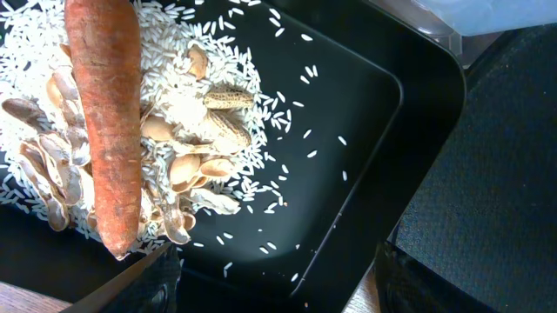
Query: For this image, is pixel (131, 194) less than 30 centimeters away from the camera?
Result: yes
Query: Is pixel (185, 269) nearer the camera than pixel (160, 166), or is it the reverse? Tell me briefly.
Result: Pixel (160, 166), I think.
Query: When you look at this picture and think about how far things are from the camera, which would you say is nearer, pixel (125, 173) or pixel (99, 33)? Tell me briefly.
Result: Pixel (99, 33) is closest.
